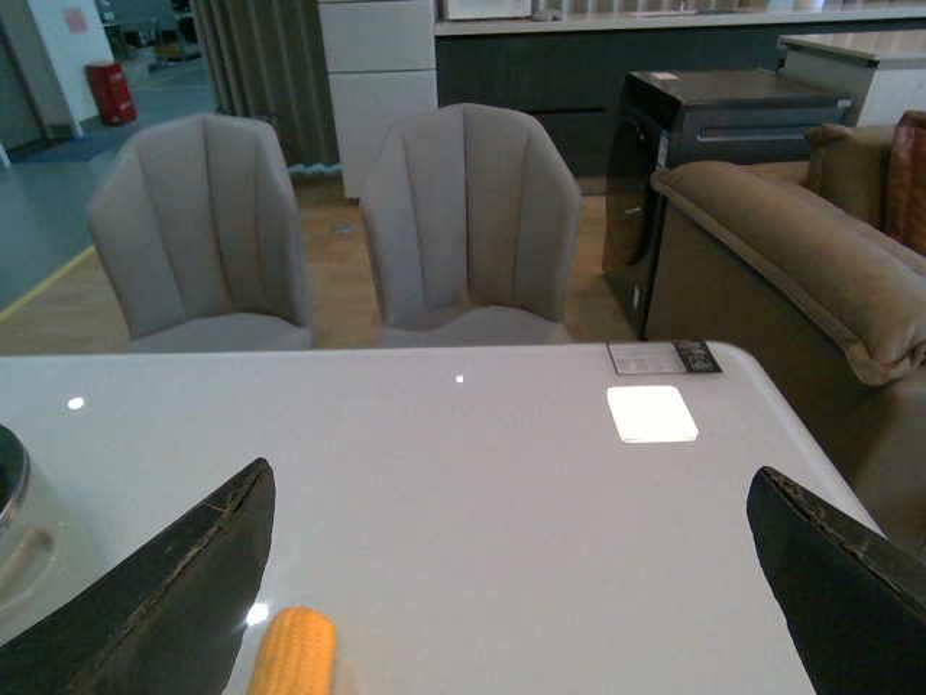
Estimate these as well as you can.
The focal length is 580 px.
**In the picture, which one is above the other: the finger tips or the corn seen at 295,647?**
the finger tips

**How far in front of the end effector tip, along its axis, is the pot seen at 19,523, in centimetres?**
19.4 centimetres

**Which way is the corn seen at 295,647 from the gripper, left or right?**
left

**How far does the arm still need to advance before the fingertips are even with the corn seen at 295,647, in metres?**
0.155 metres

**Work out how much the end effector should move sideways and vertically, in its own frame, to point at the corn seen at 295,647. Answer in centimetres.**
12.0 centimetres left, 28.9 centimetres down

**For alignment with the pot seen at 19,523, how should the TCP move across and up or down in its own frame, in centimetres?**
30.3 centimetres left, 21.6 centimetres down

